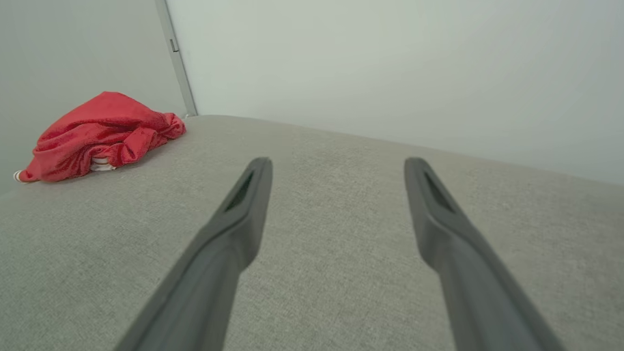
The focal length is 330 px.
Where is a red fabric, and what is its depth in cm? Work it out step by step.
Pixel: (112, 128)
Edge pixels: (23, 181), (150, 109)
Size in pixels = sqrt((150 - 23)^2 + (181 - 109)^2) = 146 px
True size ≈ 22.6 cm
Depth = focal length * true size / size in pixels = 330 * 22.6 / 146 = 51.1 cm
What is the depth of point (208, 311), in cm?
6.5
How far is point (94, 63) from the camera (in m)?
0.784
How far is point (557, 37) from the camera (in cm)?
48.6
